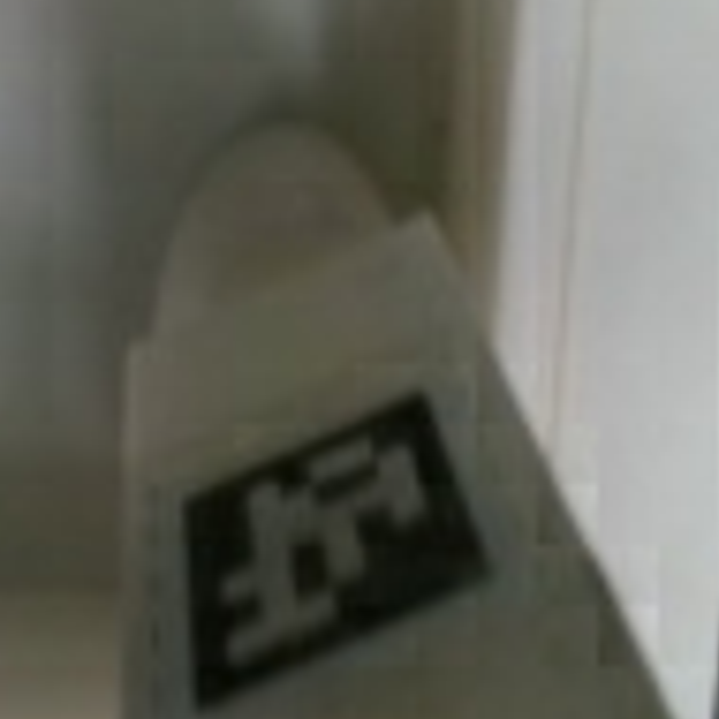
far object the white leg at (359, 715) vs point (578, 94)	point (578, 94)
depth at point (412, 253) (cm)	11.4
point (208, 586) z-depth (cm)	8.5
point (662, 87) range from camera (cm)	12.4
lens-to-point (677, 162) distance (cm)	12.5
